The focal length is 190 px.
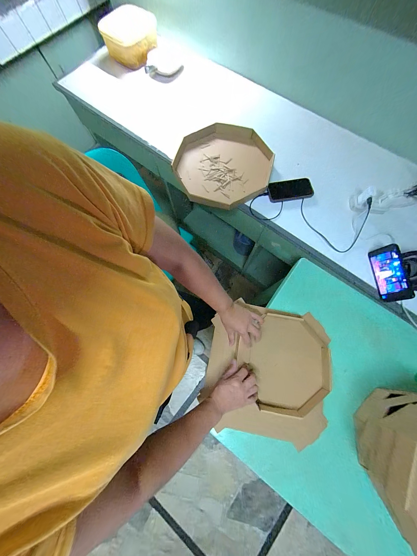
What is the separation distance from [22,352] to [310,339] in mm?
630

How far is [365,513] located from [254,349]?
447 millimetres

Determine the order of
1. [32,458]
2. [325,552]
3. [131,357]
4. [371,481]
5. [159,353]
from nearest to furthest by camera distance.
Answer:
[32,458], [131,357], [159,353], [371,481], [325,552]

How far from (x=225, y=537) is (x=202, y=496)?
0.663ft

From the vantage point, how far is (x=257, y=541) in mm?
970

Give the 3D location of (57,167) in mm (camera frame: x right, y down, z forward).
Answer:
(-117, -85, 146)

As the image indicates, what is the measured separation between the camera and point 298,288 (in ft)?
2.100

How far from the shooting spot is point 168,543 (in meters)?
0.982

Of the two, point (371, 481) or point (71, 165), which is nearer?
point (71, 165)

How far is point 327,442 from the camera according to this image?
508mm

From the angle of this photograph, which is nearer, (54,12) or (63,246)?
(63,246)

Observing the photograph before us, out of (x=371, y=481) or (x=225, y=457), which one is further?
(x=225, y=457)

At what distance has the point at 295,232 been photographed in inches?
25.61

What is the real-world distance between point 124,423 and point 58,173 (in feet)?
0.791

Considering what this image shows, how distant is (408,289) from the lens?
0.532 metres

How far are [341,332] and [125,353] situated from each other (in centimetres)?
65.2

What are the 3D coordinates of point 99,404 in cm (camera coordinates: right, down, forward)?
(-10.4, 12.1, 18.1)

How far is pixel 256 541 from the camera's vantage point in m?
0.971

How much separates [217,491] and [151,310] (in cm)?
139.1

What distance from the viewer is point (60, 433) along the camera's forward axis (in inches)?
6.07

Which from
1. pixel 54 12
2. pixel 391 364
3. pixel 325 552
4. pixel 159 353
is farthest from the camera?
pixel 54 12

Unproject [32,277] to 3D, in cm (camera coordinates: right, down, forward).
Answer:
(-12.4, 0.0, 13.4)

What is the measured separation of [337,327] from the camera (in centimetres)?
60.3
